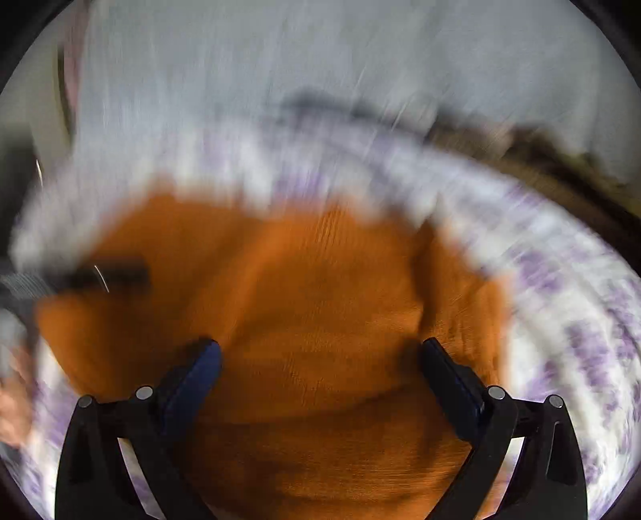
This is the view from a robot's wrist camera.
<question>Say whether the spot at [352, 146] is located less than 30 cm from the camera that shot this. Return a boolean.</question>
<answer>True</answer>
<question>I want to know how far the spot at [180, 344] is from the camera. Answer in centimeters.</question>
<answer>That's 10.8 cm.</answer>
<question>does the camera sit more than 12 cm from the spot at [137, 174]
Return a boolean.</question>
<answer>True</answer>
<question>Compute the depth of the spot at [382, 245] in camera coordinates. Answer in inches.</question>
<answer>It's 6.3 in away.</answer>
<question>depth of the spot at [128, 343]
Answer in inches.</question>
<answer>The camera is 4.1 in from the spot at [128, 343].</answer>
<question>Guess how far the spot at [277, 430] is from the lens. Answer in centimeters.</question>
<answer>Its depth is about 8.6 cm.</answer>
